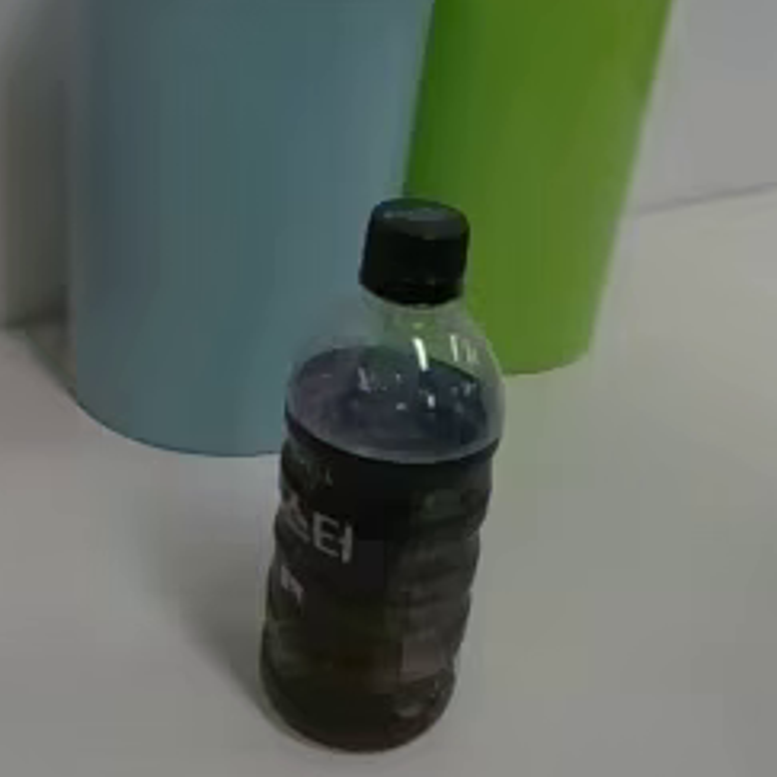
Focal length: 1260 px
depth from camera for the PET bottle at <382, 494>
A rough figure will do.
37 centimetres
Determine the physical width of the PET bottle at <382, 494>. A rough figure will do.
7 centimetres
Measure how far the PET bottle at <382, 494> and the bright green bin at <532, 113> are from each other. A rough figure will do.
28 centimetres
